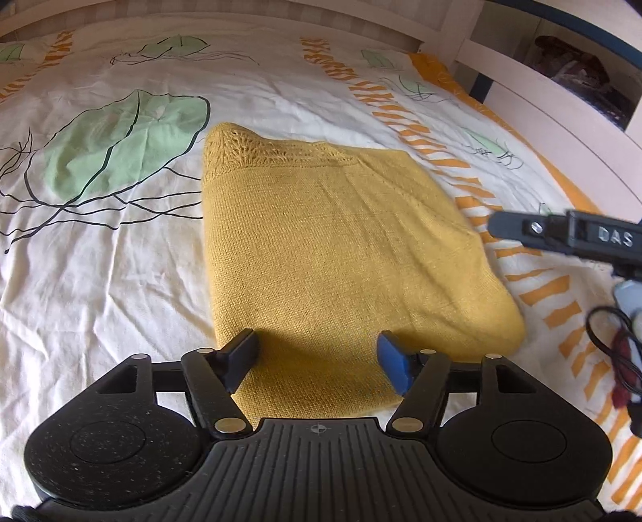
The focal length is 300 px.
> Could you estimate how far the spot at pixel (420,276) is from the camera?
187 mm.
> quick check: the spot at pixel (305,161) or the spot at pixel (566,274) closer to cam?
The spot at pixel (305,161).
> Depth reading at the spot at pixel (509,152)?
538 mm.
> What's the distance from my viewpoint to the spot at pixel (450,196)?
320 mm.
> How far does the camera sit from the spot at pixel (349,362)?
148 mm.
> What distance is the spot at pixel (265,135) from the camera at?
303 mm.
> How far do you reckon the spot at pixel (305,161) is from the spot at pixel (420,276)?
120 mm.
